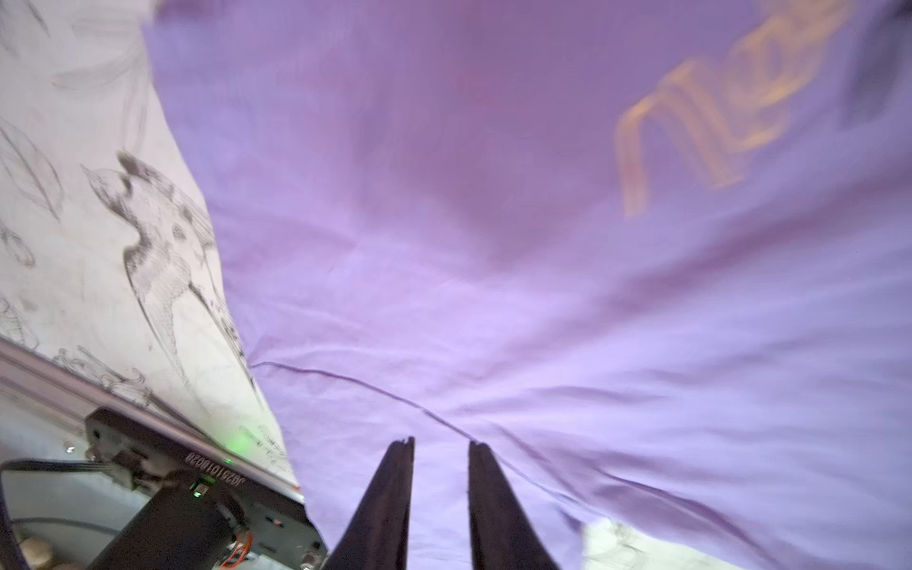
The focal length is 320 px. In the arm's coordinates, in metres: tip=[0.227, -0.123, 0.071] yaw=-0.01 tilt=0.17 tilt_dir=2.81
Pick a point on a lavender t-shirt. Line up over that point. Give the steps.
Lavender t-shirt: at (562, 222)
Going straight down, the gripper lands at: (462, 339)
Gap right in the picture ≈ 0.036 m
Gap up in the picture ≈ 0.054 m
Picture right, in the arm's axes = (cos(yaw), sin(yaw)) = (cos(-0.01), sin(-0.01)) = (1.000, -0.010)
Picture up, in the arm's axes = (-sin(yaw), cos(yaw)) = (0.010, 1.000)
Move = gap right · picture right + gap up · picture up = 0.036 · (1.000, -0.010) + 0.054 · (0.010, 1.000) = (0.037, 0.054) m
Target = tip + move = (0.227, -0.123) + (0.037, 0.054) = (0.264, -0.069) m
Distance to move = √(0.037² + 0.054²) = 0.065 m
Lined up already (within 0.02 m)? 0.065 ≥ 0.02, so no
